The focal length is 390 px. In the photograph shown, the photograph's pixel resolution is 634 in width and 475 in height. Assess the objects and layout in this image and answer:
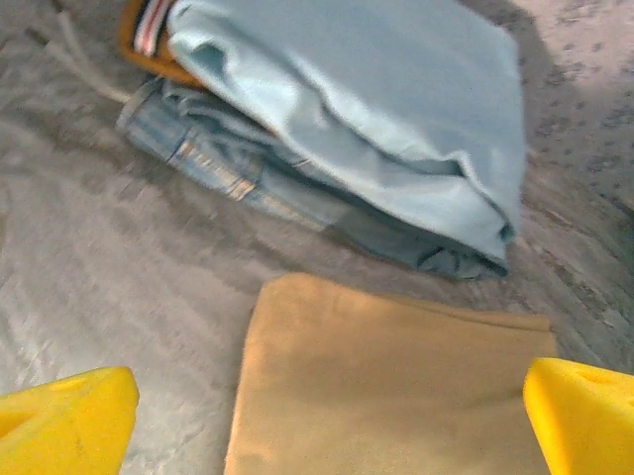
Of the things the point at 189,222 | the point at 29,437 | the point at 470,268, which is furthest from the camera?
the point at 470,268

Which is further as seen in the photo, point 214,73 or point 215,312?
point 215,312

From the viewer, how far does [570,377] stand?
7.7 cm

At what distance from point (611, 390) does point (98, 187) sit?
0.32 metres

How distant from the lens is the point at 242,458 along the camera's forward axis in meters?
0.23

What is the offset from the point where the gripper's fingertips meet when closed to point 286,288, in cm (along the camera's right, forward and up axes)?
(-2.6, 18.2, -0.1)

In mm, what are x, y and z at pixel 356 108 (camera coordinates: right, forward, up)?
(23, 266, 89)

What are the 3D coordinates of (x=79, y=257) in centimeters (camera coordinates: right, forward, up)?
(-16.6, 26.4, -1.3)

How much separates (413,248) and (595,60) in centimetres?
38.5

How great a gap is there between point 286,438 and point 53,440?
20.3 cm

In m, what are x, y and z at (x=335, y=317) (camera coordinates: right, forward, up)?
(0.010, 0.276, -0.056)

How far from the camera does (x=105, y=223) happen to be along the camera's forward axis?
28.1 cm

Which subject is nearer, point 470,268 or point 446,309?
point 446,309

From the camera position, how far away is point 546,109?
1.873 feet

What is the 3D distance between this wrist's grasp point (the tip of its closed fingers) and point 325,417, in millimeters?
189

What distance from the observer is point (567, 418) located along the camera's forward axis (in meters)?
0.08

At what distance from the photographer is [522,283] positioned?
45.8 cm

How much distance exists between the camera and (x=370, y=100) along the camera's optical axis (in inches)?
10.78

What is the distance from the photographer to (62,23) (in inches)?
13.06

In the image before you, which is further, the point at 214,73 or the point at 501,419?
the point at 501,419

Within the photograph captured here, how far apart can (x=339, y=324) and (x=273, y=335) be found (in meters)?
0.05

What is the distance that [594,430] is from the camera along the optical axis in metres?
0.07

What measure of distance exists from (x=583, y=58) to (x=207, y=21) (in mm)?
515

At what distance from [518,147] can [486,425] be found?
25.6 cm

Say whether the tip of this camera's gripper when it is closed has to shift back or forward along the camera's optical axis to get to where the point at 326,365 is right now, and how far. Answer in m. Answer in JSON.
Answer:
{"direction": "forward", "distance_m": 0.176}

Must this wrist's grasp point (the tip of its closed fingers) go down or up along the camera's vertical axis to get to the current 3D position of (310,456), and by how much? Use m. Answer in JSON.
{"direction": "down", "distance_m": 0.106}

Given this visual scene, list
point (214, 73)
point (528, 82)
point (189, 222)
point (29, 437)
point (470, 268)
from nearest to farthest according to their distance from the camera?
point (29, 437) → point (214, 73) → point (189, 222) → point (470, 268) → point (528, 82)
